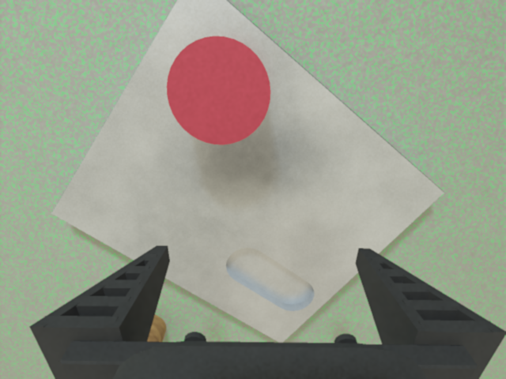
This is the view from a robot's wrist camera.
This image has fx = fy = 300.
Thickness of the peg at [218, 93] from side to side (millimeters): 40 mm
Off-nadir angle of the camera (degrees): 22°
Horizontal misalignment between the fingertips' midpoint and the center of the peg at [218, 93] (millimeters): 61 mm
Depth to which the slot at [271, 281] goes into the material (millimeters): 6 mm
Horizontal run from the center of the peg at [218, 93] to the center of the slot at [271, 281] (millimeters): 116 mm
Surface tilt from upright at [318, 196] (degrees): 90°
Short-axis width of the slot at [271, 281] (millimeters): 26 mm
